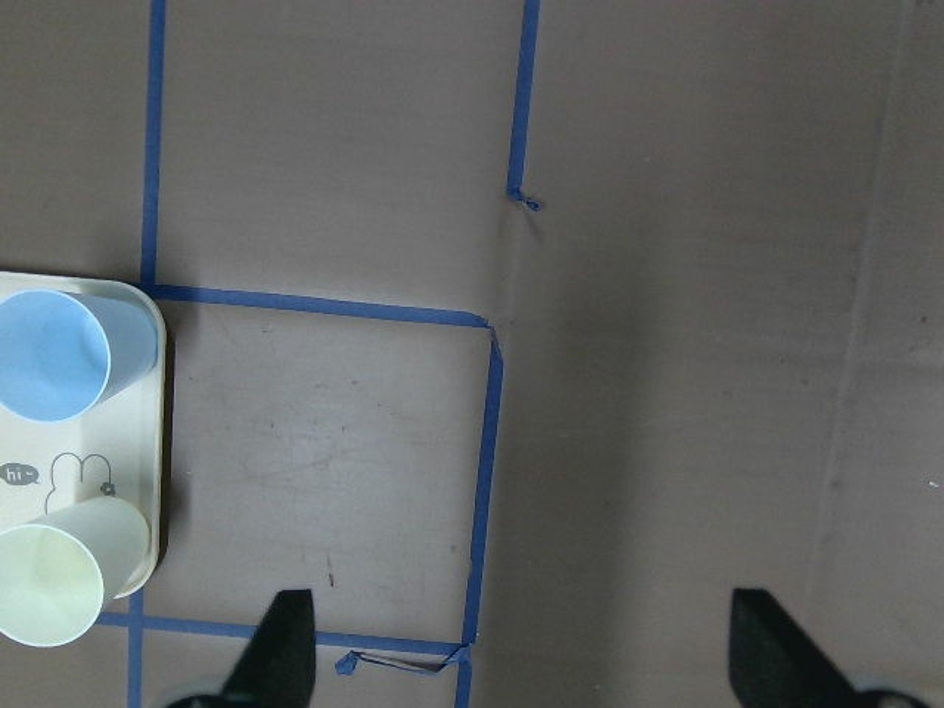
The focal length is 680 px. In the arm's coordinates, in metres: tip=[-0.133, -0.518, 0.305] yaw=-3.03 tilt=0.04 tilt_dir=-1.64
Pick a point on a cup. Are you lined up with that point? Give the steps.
Cup: pixel (74, 347)
Going straight down, the gripper lands at: (494, 404)
Error right in the picture ~ -0.283 m
Error up in the picture ~ 0.046 m
Picture right, in the arm's axes = (cos(yaw), sin(yaw)) = (cos(-3.03), sin(-3.03)) = (-0.994, -0.111)
Picture up, in the arm's axes = (-sin(yaw), cos(yaw)) = (0.111, -0.994)
Move = error right * picture right + error up * picture up = -0.283 * (-0.994, -0.111) + 0.046 * (0.111, -0.994) = (0.286, -0.014) m
Goal = tip + move = (-0.133, -0.518) + (0.286, -0.014) = (0.153, -0.532) m
Length of the move = sqrt(0.286**2 + (-0.014)**2) = 0.286 m
Lined up (within 0.02 m)? 0.286 >= 0.02, so no
